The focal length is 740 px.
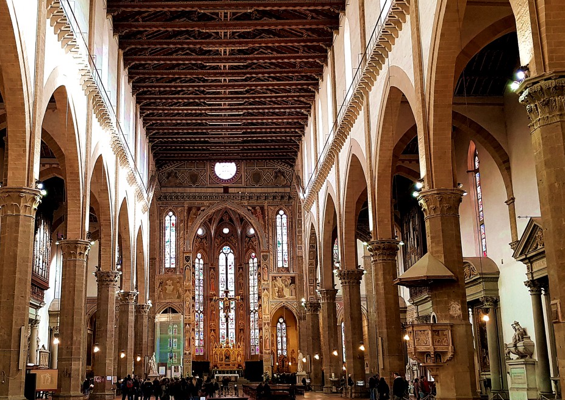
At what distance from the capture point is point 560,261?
12360 mm

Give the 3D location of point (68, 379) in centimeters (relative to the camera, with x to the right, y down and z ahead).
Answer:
(-708, 593, 2402)

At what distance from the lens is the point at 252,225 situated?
50947 mm

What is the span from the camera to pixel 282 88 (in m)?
40.3

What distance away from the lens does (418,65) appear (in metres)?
19.7

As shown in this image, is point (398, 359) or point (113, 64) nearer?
point (398, 359)

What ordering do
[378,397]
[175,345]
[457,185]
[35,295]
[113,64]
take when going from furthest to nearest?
[175,345], [35,295], [113,64], [378,397], [457,185]

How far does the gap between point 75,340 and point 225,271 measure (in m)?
32.4

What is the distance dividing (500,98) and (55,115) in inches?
652

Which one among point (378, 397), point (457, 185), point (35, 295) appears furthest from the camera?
point (35, 295)

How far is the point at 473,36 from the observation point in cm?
1927

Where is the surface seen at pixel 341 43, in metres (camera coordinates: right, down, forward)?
(2.54, -6.75, 31.86)

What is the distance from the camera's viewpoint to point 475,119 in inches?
1105

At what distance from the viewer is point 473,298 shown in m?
30.5

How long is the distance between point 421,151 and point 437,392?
6002mm

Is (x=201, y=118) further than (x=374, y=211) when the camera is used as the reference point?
Yes

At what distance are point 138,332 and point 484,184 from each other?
2178cm

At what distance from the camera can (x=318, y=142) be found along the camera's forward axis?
38.8 metres

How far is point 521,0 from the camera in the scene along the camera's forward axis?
1309cm

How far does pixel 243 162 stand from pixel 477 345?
24340 millimetres

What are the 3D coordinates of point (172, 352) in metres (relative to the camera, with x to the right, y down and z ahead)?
(-7.39, 10.18, 49.18)

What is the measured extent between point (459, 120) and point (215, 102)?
624 inches
